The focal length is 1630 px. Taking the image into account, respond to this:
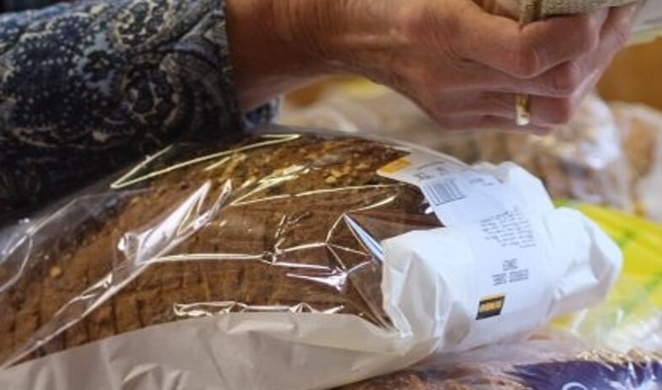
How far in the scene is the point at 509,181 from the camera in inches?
37.0

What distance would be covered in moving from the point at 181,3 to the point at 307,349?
0.25 m

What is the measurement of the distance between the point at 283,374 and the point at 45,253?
0.64 ft

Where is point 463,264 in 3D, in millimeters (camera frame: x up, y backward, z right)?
(-37, -867, 71)

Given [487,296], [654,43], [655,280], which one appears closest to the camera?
[487,296]

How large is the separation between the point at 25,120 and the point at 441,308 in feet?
0.97

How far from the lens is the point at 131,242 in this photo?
0.95m

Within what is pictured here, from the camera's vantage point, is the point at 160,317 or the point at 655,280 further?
the point at 655,280

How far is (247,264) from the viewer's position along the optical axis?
0.91 meters

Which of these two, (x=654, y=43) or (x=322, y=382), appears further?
(x=654, y=43)

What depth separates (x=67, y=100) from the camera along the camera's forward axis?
989mm

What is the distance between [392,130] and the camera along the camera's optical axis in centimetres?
132

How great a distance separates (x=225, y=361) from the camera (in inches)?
35.4

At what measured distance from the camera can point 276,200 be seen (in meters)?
0.94

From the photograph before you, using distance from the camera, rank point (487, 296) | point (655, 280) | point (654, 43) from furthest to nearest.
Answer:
point (654, 43) > point (655, 280) > point (487, 296)

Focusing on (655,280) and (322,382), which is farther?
(655,280)

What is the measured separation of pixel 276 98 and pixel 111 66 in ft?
0.39

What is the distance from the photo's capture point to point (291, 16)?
987mm

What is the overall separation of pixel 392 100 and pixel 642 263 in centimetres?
31

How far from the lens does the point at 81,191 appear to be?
102 cm

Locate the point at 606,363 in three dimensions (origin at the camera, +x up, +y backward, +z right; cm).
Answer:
(-9, -92, 16)

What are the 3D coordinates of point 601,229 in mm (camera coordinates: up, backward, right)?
(-23, -1093, 181)

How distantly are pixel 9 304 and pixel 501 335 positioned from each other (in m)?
0.30
